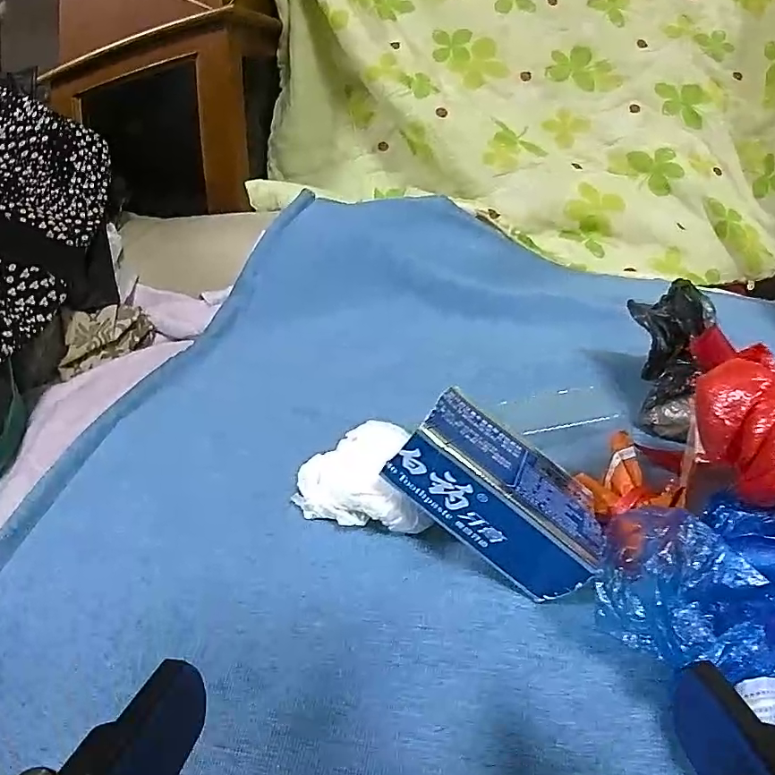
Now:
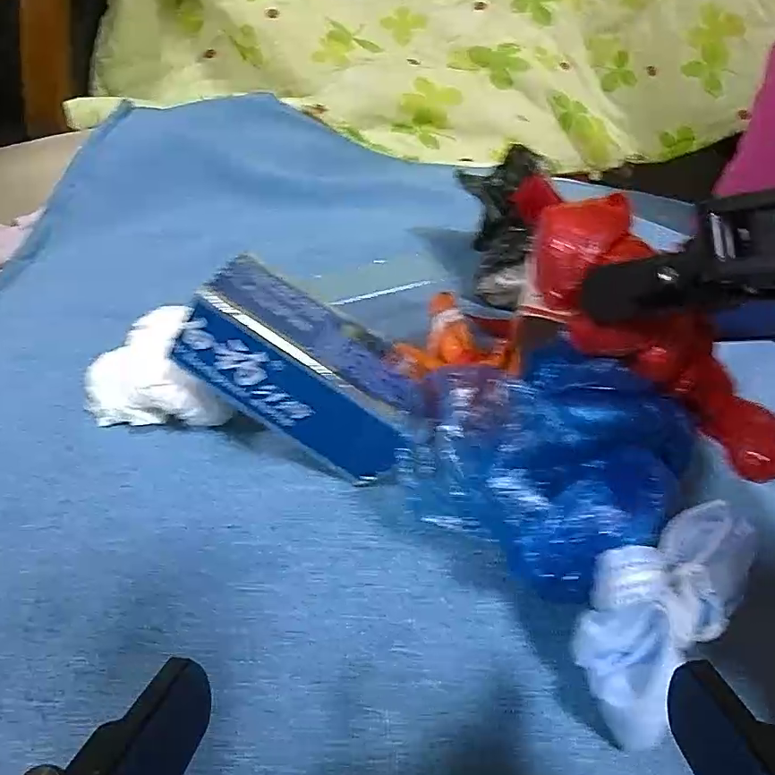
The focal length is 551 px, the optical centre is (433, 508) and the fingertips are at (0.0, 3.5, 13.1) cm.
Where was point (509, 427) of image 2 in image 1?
[691, 565]
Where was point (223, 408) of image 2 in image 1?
[422, 520]
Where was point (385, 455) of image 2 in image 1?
[565, 580]
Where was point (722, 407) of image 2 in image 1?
out of view
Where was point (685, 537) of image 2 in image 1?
out of view
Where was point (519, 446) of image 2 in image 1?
[696, 582]
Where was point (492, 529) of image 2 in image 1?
[665, 651]
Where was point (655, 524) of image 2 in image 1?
out of view
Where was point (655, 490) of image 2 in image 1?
out of view
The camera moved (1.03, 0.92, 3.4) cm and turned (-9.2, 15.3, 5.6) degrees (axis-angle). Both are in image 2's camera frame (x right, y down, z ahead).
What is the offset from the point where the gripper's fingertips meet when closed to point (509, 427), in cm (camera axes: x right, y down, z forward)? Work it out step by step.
Same point in image 1: (691, 565)
Lens distortion: too large to triangulate
Depth by eye ≈ 16.8 cm
Right of the camera = (x - centre x) · depth / focal length = (509 - 433) · 16.8 / 551 = 2.3 cm
Down from the camera = (y - centre y) · depth / focal length = (427 - 508) · 16.8 / 551 = -2.5 cm
Offset = (right, down, depth) - fingertips = (2.3, -2.5, 16.8) - (0.0, 3.5, 13.1) = (2.3, -6.0, 3.7) cm
Between the fingers? no
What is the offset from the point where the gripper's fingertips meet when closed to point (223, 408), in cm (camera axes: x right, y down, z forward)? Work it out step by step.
Same point in image 1: (422, 520)
Lens distortion: too large to triangulate
Depth by eye ≈ 20.8 cm
Right of the camera ≈ -8.5 cm
Down from the camera ≈ -4.0 cm
Offset = (right, down, depth) - fingertips = (-8.5, -4.0, 20.8) - (0.0, 3.5, 13.1) = (-8.5, -7.5, 7.7) cm
Between the fingers? no
